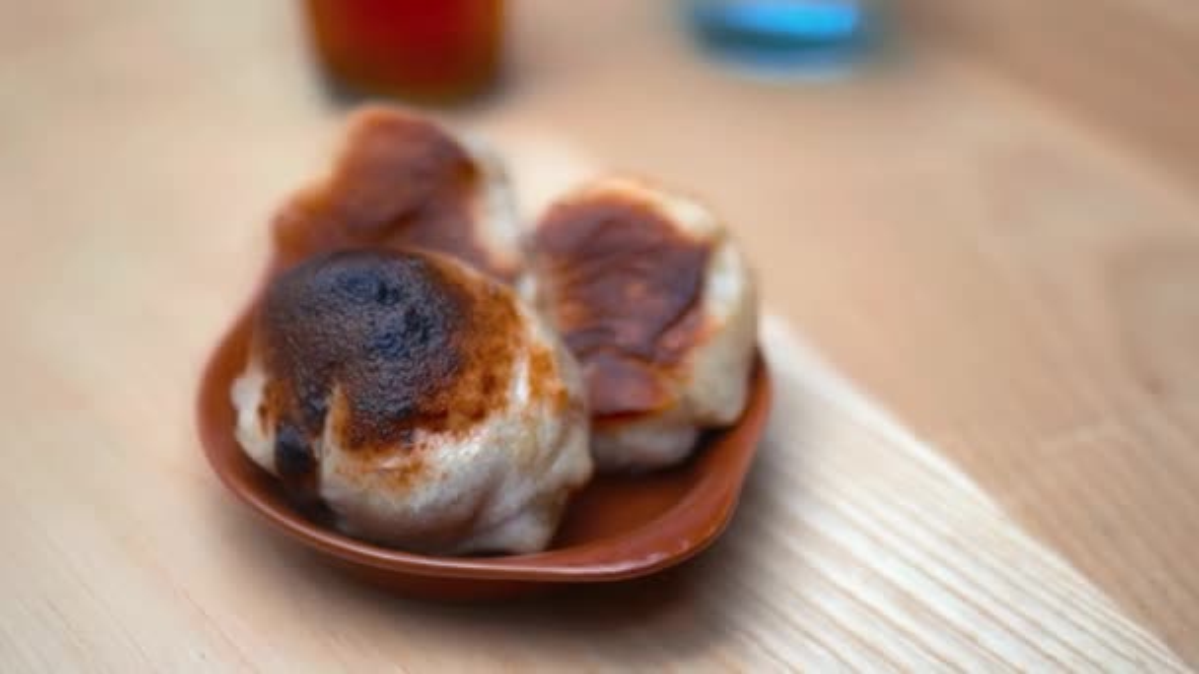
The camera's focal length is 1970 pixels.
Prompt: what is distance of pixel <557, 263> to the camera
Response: Roughly 42.9 cm from the viewpoint.

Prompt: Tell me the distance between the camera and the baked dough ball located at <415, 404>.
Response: Around 37.5 cm.

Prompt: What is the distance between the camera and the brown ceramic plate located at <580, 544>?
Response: I'd estimate 39.9 cm.

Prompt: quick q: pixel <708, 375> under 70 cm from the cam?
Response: Yes

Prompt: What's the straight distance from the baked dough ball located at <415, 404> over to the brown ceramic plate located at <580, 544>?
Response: I get 4.9 cm.

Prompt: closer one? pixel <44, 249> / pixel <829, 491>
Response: The nearer one is pixel <829, 491>.

